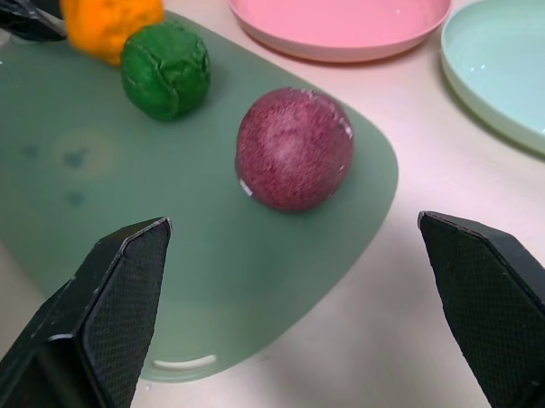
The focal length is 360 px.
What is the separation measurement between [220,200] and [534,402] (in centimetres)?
16.0

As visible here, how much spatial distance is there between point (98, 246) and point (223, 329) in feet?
0.325

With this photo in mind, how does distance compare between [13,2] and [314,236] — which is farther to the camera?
[13,2]

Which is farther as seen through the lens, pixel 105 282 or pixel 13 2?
pixel 13 2

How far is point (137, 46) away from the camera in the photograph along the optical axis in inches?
8.09

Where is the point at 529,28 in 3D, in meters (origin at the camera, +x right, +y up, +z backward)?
(0.214, 0.146, -0.299)

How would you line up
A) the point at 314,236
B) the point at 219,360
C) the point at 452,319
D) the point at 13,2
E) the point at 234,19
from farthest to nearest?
the point at 234,19 > the point at 13,2 > the point at 314,236 > the point at 219,360 > the point at 452,319

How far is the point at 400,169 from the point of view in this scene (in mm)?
218

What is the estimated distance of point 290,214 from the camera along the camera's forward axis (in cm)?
19.6

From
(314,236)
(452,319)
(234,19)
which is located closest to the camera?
(452,319)

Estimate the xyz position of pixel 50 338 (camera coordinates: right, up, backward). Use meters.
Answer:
(-0.034, -0.021, -0.053)

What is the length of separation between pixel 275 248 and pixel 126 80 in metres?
0.135

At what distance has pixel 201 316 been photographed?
6.37 inches

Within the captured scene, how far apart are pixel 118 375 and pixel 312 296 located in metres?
0.115

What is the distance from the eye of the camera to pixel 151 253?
8.4 centimetres

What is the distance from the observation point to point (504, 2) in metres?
0.313

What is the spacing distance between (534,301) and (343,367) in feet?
0.346

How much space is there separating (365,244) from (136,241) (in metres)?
0.136

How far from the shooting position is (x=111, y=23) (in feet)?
0.757

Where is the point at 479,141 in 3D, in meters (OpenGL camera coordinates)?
(0.134, 0.041, -0.233)

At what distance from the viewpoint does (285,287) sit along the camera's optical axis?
0.562 feet

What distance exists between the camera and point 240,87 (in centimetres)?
26.2

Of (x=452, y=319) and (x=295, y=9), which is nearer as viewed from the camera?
(x=452, y=319)
